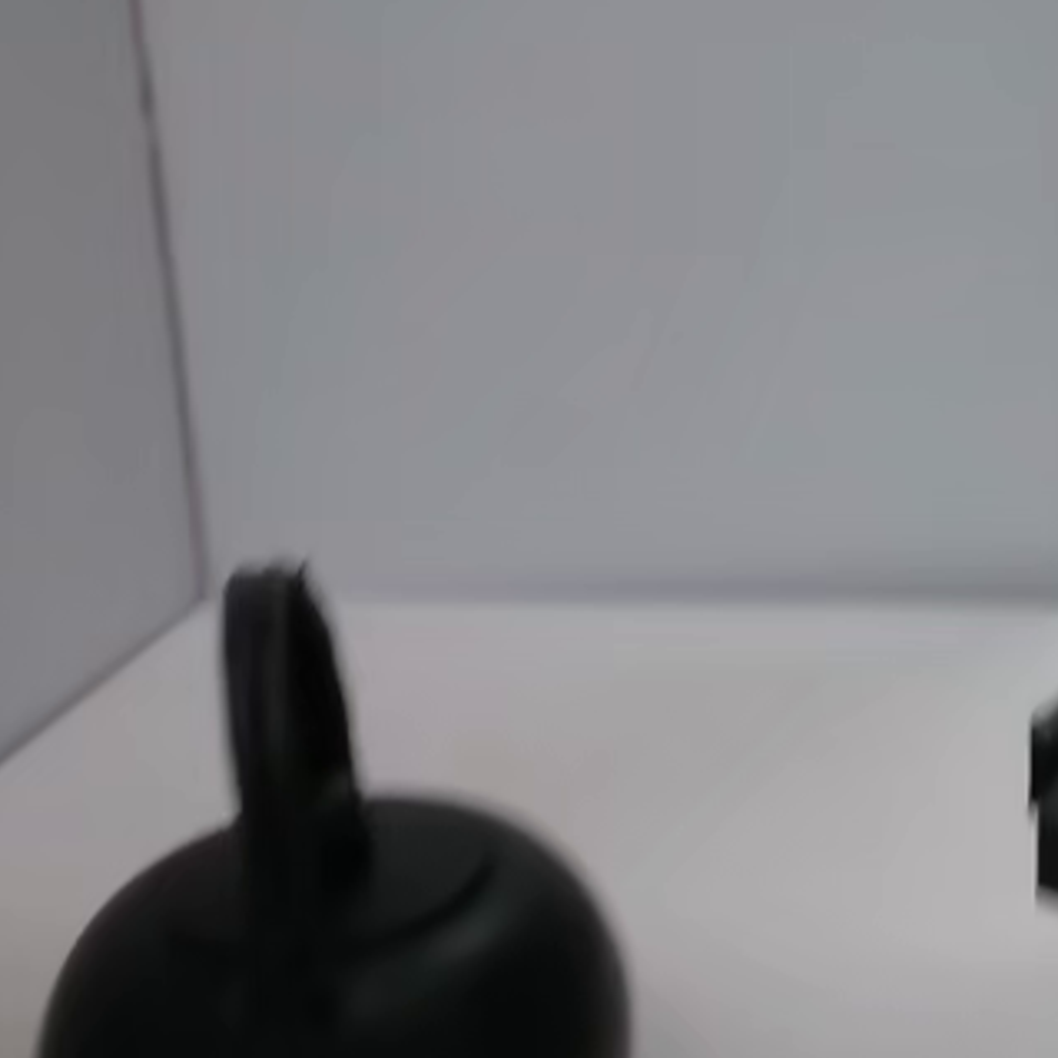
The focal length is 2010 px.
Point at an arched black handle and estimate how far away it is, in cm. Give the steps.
Position in the image: (290, 744)
Edges: (275, 567), (318, 983)
Apparent size = sqrt((318 - 275)^2 + (983 - 567)^2) = 418 px
True size ≈ 8.9 cm
Depth = focal length * true size / apparent size = 2010 * 8.9 / 418 = 42.8 cm
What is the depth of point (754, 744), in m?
0.737
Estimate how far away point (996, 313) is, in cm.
83.1
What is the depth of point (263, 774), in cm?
42.7
